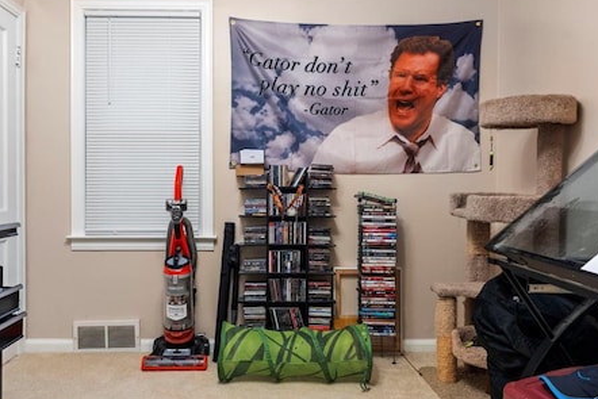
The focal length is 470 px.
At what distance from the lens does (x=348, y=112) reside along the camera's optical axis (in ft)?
10.6

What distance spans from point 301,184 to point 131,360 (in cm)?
155

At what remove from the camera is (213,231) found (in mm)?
3161

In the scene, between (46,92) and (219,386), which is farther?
(46,92)

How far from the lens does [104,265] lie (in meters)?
3.12

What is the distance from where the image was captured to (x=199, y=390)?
2.54 m

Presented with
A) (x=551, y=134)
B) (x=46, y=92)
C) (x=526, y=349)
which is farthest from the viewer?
(x=46, y=92)

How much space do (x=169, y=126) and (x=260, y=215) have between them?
2.83 ft

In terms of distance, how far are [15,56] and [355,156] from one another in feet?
7.54

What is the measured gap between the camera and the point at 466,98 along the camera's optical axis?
3284 millimetres

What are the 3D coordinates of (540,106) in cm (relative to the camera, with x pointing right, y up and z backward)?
(114, 44, -233)

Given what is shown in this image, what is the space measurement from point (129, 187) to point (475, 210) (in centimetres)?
215

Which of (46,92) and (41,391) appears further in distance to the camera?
(46,92)

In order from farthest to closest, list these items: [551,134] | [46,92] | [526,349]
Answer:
1. [46,92]
2. [551,134]
3. [526,349]

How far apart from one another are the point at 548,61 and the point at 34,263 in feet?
11.1

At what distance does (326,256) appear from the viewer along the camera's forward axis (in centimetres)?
306

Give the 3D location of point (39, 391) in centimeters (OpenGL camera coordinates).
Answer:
(-140, -104, -247)

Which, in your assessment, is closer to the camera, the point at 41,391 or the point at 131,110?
the point at 41,391

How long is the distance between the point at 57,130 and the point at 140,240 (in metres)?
0.91

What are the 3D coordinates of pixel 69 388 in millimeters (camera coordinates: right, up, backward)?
(-1262, -1041, -2523)

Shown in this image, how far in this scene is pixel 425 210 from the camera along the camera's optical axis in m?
3.29

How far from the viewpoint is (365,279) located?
10.00ft

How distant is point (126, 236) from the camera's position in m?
3.12
